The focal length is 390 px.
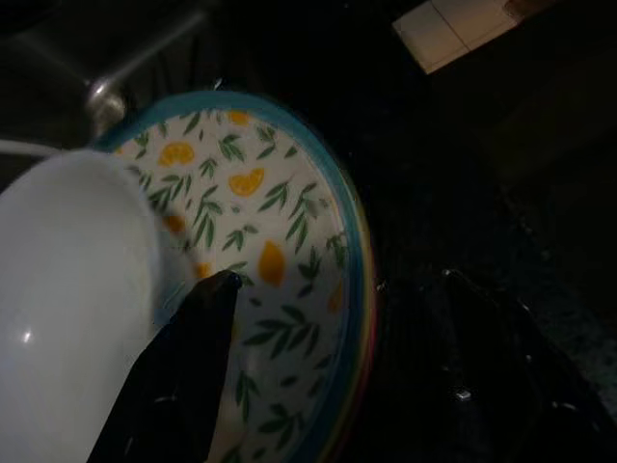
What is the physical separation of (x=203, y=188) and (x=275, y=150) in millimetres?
40

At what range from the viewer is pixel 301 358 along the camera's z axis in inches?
5.06

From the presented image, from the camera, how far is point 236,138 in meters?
0.18

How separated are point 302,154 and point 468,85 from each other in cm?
7.9

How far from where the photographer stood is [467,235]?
0.15 m

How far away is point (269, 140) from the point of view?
16.9 cm

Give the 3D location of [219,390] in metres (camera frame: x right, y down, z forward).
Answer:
(-0.024, 0.040, 0.094)

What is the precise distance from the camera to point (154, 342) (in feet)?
0.26

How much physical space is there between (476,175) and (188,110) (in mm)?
140

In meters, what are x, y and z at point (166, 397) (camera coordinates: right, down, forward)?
(-0.027, 0.031, 0.069)

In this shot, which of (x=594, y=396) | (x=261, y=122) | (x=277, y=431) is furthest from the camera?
(x=261, y=122)

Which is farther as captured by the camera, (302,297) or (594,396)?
(302,297)

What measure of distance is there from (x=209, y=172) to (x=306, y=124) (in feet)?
0.17

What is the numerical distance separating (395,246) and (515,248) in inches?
1.69

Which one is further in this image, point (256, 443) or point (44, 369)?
point (44, 369)

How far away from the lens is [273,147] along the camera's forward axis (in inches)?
6.58

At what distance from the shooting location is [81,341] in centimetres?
17.6

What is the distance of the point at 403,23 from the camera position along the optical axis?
195 millimetres

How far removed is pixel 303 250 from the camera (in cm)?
14.4

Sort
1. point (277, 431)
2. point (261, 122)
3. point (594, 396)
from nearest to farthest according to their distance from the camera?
point (594, 396) < point (277, 431) < point (261, 122)

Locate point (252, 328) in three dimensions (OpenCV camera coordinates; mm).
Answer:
(-23, 37, 142)

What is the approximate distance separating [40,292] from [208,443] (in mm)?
155
